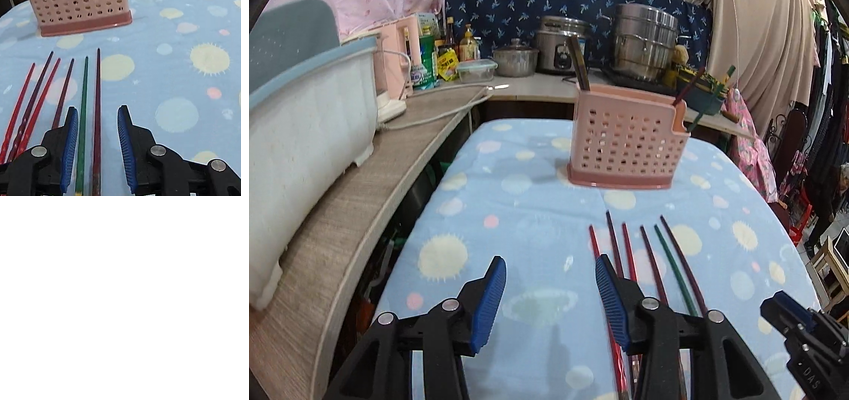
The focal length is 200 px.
(1) Guess how far point 112,145 is from the lens. Report lengths in cm. Just the number.
Solution: 20.7
(2) What is the depth value of the dark maroon chopstick located at 97,122? Report lengths in cm. Just the number.
Solution: 22.6
(3) How far do you reckon the dotted blue cloth located at 209,92 is from the dark maroon chopstick located at 97,122? Report lengths in cm. Just the number.
Solution: 13.9
(4) Give the depth of point 60,75 relative to the camera. Report lengths in cm. Just the number.
Solution: 28.6
(5) Let me check the distance from point 208,79 to point 219,51. Report lengths in cm. Just the number.
Solution: 6.4
